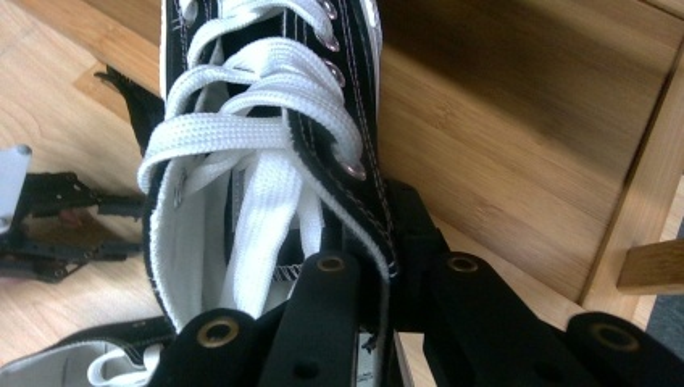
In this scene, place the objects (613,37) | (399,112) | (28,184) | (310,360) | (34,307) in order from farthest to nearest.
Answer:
1. (34,307)
2. (28,184)
3. (613,37)
4. (399,112)
5. (310,360)

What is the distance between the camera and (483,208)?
16.3 centimetres

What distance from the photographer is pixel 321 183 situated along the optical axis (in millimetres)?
80

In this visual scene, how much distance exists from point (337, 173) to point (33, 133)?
1.405 ft

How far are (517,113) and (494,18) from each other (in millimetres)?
63

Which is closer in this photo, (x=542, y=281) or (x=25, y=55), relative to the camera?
(x=542, y=281)

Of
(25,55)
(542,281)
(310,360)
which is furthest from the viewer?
(25,55)

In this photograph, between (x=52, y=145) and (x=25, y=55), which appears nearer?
(x=52, y=145)

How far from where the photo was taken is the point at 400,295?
81 millimetres

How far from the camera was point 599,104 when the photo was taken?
0.602 ft

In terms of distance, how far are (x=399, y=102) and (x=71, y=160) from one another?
353mm

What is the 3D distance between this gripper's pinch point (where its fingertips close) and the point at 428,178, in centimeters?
6.4

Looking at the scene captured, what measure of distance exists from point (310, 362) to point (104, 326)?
1.130ft

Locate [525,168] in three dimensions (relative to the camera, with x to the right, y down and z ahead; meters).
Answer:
(0.089, -0.012, 0.170)

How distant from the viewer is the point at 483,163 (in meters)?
0.170

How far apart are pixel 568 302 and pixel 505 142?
78 mm

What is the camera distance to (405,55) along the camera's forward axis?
189 millimetres

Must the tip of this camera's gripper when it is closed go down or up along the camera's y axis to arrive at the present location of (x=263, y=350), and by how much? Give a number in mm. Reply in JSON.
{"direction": "down", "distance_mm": 21}

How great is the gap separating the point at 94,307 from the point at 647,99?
0.435 metres

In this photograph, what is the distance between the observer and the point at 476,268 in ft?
0.236

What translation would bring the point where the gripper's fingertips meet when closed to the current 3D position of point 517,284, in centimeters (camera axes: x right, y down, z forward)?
(6.5, 3.2, 3.5)

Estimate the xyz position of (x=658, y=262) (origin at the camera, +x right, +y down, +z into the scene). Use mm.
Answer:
(124, 27, 136)

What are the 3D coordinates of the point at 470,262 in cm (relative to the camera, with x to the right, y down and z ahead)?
(2.7, 1.5, 7.4)

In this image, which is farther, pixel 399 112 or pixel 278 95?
pixel 399 112

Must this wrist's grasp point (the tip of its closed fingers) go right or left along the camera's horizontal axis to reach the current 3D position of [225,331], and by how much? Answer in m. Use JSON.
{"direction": "left", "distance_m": 0.029}

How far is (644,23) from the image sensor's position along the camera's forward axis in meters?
0.202

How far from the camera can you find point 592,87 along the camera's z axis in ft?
0.612
